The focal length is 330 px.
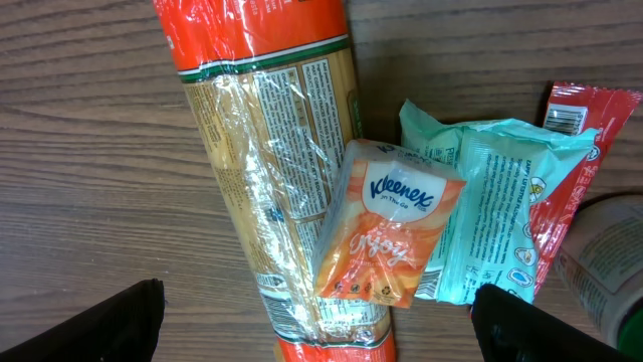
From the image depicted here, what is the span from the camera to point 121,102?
19.1cm

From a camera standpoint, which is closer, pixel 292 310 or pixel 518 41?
pixel 518 41

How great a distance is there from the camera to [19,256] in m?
0.270

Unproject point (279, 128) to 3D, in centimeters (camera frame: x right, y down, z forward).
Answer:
(-1.7, -2.3, 14.5)

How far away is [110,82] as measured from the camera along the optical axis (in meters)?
0.187

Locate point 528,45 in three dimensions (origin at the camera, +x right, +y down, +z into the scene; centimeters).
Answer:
(9.6, -6.1, 14.7)

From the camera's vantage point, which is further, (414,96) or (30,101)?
(30,101)

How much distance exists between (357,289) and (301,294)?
4.9cm

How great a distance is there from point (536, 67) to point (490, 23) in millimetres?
30

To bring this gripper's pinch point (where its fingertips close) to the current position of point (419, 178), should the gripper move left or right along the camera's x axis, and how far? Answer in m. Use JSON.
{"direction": "right", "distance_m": 0.041}

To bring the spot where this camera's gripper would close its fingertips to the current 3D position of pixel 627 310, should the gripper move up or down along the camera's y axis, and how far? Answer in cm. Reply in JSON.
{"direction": "down", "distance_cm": 1.9}

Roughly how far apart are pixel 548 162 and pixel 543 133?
0.042 feet

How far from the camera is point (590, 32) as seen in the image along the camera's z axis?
0.142 metres

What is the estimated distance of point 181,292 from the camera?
10.21 inches

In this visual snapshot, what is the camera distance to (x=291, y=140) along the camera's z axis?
5.82 inches

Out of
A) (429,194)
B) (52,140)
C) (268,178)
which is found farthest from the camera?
(52,140)

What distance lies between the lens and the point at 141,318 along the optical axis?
0.275ft

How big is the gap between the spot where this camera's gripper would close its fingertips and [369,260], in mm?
62

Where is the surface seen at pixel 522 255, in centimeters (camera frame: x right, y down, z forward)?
(10.2, 3.8, 16.1)

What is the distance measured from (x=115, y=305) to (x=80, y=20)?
0.171m

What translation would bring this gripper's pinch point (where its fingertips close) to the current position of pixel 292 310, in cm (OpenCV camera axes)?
(-1.6, 4.7, 10.9)

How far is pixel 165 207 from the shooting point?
0.223 m

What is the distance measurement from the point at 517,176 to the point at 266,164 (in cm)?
11.3

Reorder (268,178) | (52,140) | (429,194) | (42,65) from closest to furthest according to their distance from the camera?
(429,194)
(268,178)
(42,65)
(52,140)

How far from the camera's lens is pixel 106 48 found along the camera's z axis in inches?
7.01

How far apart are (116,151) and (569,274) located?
273 millimetres

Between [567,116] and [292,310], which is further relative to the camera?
[292,310]
